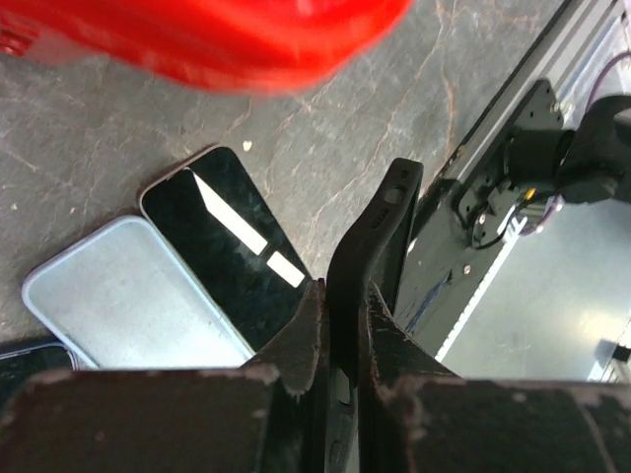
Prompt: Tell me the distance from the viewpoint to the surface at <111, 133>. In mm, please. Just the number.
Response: 257

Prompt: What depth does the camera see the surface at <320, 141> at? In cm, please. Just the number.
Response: 32.9

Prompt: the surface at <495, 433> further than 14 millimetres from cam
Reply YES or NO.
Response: YES

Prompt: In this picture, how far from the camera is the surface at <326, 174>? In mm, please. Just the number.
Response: 337

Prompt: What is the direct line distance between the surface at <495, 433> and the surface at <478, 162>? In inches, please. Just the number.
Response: 17.0

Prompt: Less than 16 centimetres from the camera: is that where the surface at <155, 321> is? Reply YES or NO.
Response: NO

